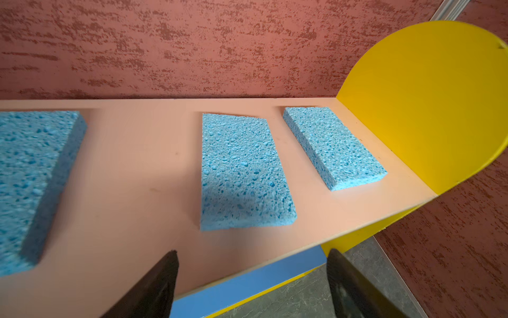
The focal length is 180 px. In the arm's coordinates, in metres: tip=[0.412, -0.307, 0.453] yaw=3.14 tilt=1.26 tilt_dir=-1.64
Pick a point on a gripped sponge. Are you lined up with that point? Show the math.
Gripped sponge: pixel (348, 167)
Spot straight below the gripper: (241, 278)
Gap right in the picture ≈ 0.109 m
Gap up in the picture ≈ 0.097 m
Picture right, in the arm's axes = (cos(yaw), sin(yaw)) = (cos(3.14), sin(3.14)) = (-1.000, 0.002)
Picture up, in the arm's axes = (-sin(yaw), cos(yaw)) = (-0.002, -1.000)
Move = gap right × picture right + gap up × picture up = 0.109 × (-1.000, 0.002) + 0.097 × (-0.002, -1.000) = (-0.109, -0.097) m
Target = tip + move = (0.412, -0.307) + (-0.109, -0.097) = (0.303, -0.404) m
Distance to move = √((-0.109)² + (-0.097)²) = 0.146 m
Lined up (within 0.02 m)? 0.146 ≥ 0.02, so no
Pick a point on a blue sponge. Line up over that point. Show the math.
Blue sponge: pixel (41, 137)
Spot straight below the gripper: (241, 278)
Gap right in the picture ≈ -0.162 m
Gap up in the picture ≈ 0.077 m
Picture right, in the arm's axes = (cos(yaw), sin(yaw)) = (cos(3.14), sin(3.14)) = (-1.000, 0.002)
Picture up, in the arm's axes = (-sin(yaw), cos(yaw)) = (-0.002, -1.000)
Move = gap right × picture right + gap up × picture up = -0.162 × (-1.000, 0.002) + 0.077 × (-0.002, -1.000) = (0.162, -0.077) m
Target = tip + move = (0.412, -0.307) + (0.162, -0.077) = (0.574, -0.384) m
Distance to move = √(0.162² + (-0.077)²) = 0.179 m
Already lined up (within 0.02 m)? 0.179 ≥ 0.02, so no
